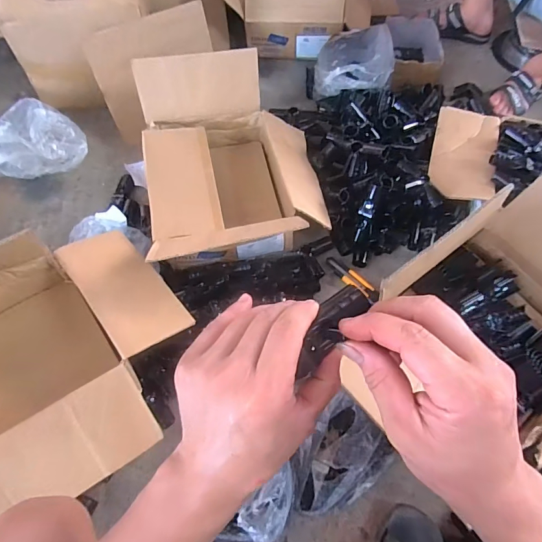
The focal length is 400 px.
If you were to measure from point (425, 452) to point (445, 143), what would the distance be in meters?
0.855

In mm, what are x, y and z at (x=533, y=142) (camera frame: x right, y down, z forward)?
(559, -275, 857)

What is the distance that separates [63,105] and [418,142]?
917mm

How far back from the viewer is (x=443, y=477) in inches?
9.28

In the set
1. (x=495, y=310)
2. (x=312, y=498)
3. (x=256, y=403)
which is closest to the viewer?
(x=256, y=403)

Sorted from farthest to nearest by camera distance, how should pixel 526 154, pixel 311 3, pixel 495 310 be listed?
pixel 311 3, pixel 526 154, pixel 495 310

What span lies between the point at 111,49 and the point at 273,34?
48.2 cm

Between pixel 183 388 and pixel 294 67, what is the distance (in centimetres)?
119.9

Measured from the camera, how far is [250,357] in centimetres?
25.8

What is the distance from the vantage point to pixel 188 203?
2.603ft

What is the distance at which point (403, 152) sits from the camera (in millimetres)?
927

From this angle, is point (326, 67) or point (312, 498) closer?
point (312, 498)

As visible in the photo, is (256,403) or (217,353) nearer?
(256,403)

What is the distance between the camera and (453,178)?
2.847 ft

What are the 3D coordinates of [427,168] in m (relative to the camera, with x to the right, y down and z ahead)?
(0.354, -0.235, 0.913)

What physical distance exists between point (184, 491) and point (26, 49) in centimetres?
109.8

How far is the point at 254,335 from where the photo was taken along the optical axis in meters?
0.269

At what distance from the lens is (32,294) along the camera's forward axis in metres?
0.754

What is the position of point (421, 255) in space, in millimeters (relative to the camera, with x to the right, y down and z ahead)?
(227, -24, 606)

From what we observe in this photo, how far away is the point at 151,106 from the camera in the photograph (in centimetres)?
89.0

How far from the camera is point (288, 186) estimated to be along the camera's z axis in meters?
0.797

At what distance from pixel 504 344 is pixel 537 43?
100.0cm

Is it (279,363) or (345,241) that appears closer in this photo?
(279,363)
